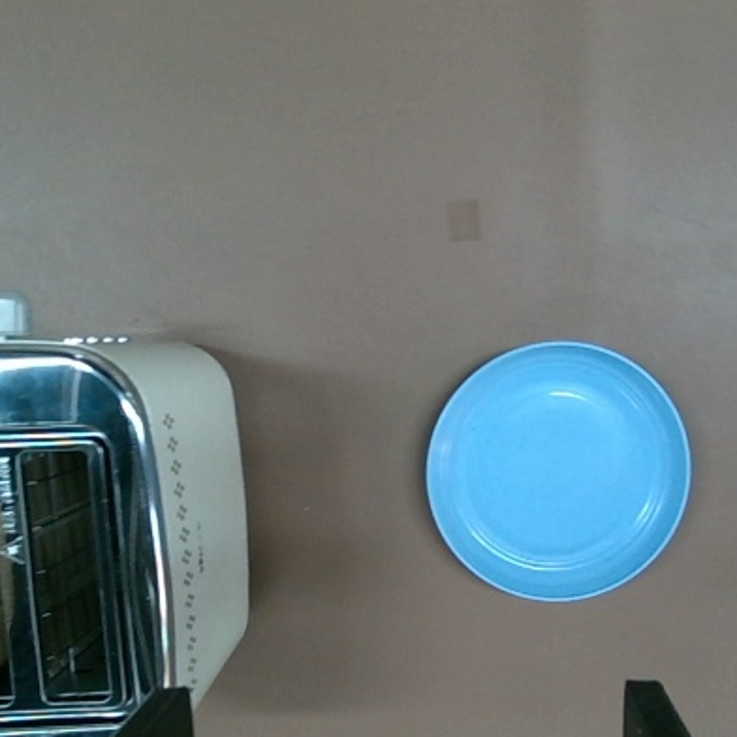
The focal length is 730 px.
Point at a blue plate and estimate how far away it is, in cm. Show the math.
Pixel: (559, 455)
Edge pixels: (427, 471), (689, 471)
Size in pixels = 689 - 427 = 262 px
True size ≈ 19.8 cm
Depth = focal length * true size / size in pixels = 730 * 19.8 / 262 = 55.2 cm
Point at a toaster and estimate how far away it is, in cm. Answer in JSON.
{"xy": [100, 437], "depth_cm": 37.5}
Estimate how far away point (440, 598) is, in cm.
58.0
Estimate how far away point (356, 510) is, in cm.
56.9
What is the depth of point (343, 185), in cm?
53.9
